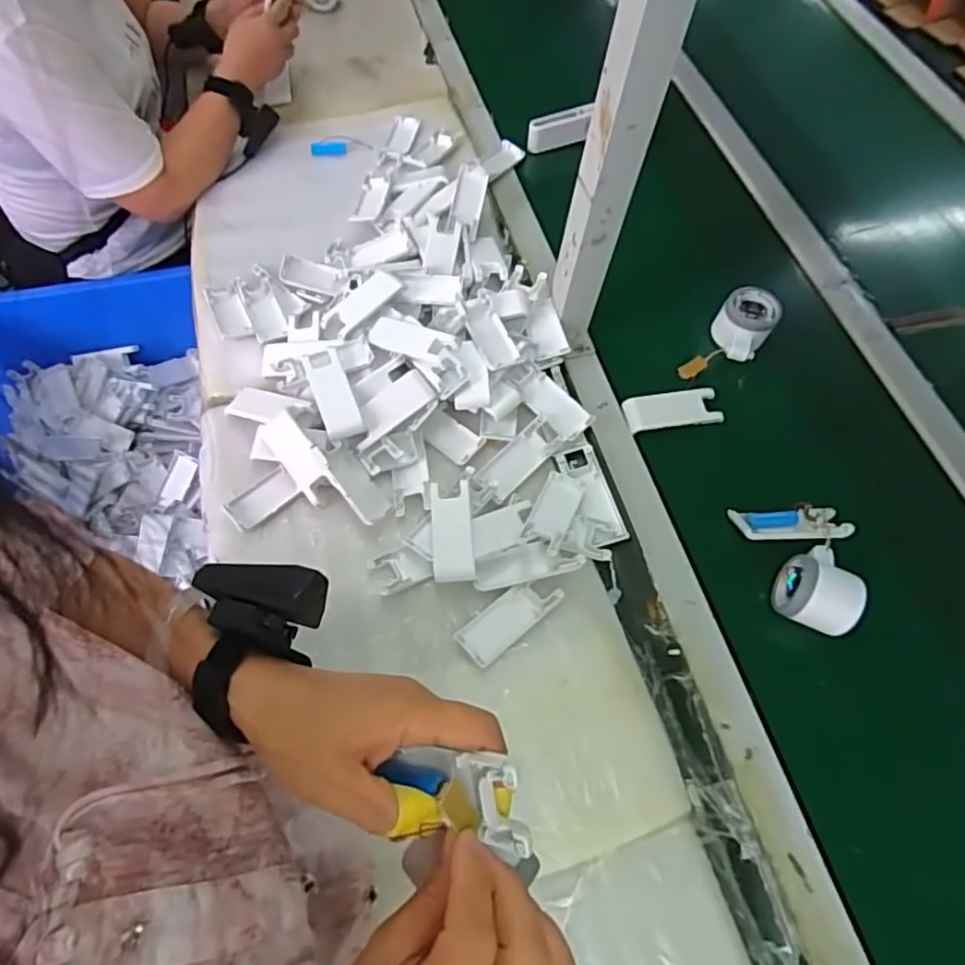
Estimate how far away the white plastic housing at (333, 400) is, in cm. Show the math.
Edges: (318, 351), (350, 437)
True size ≈ 9.6 cm
Apparent size = sqrt((350 - 318)^2 + (437 - 351)^2) = 92 px
Focal length ≈ 620 px
Depth = focal length * true size / apparent size = 620 * 9.6 / 92 = 64.7 cm
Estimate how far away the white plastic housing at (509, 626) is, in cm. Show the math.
Edges: (475, 664), (561, 590)
True size ≈ 10.4 cm
Apparent size = sqrt((561 - 475)^2 + (664 - 590)^2) = 113 px
Depth = focal length * true size / apparent size = 620 * 10.4 / 113 = 57.1 cm
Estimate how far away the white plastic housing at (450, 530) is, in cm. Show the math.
Edges: (462, 479), (470, 581)
True size ≈ 9.8 cm
Apparent size = sqrt((470 - 462)^2 + (581 - 479)^2) = 102 px
Depth = focal length * true size / apparent size = 620 * 9.8 / 102 = 59.6 cm
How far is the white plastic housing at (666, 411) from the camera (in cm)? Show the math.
Edges: (628, 425), (723, 413)
True size ≈ 10.5 cm
Apparent size = sqrt((723 - 628)^2 + (425 - 413)^2) = 96 px
Depth = focal length * true size / apparent size = 620 * 10.5 / 96 = 67.8 cm
